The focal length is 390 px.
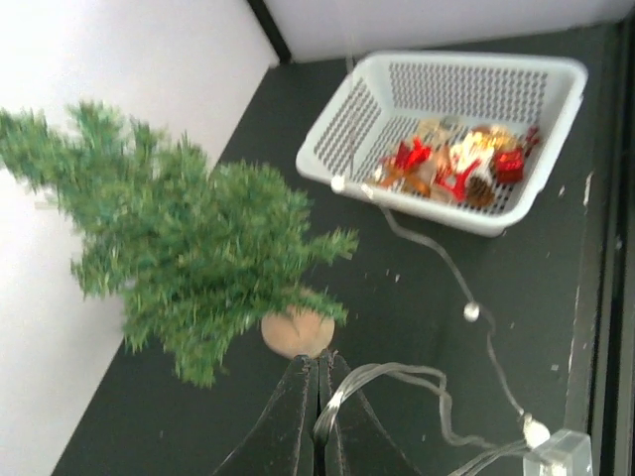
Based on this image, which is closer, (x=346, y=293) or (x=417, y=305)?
(x=417, y=305)

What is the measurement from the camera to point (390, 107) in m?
0.715

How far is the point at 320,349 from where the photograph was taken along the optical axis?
552mm

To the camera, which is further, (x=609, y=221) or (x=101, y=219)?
(x=609, y=221)

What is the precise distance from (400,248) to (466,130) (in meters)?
0.235

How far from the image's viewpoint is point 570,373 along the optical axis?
43.2cm

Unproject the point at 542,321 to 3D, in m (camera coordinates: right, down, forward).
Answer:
(0.270, 0.098, 0.467)

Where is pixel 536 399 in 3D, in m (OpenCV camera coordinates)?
(0.244, 0.178, 0.432)

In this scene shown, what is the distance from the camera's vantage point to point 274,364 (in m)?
0.577

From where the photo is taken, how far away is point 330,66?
2.875 feet

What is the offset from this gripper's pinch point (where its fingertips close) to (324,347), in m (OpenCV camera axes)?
(0.008, 0.120, 0.462)

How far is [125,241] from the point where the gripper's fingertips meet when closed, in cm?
28.3

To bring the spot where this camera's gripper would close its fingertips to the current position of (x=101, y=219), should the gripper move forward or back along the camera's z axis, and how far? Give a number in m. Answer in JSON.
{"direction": "forward", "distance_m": 0.194}

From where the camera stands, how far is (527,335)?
466mm

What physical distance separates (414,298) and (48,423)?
2.048 ft

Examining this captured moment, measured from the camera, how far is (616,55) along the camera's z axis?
24.04 inches

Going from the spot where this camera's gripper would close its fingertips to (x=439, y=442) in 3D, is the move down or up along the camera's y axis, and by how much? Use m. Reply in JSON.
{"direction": "down", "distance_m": 0.202}

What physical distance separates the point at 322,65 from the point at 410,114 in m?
0.301

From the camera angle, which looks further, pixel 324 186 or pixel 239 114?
pixel 239 114

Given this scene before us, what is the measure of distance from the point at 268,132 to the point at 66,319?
0.523 metres

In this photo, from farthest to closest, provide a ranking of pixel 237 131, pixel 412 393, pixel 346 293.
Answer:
pixel 237 131 > pixel 346 293 > pixel 412 393

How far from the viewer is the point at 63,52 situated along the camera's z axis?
578mm

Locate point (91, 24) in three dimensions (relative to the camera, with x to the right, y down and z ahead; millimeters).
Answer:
(-359, -341, 607)

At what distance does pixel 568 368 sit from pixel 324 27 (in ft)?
2.758

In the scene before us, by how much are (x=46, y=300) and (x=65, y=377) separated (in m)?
0.142

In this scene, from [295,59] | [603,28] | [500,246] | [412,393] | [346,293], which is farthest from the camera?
[295,59]

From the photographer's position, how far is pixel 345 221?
65.1cm
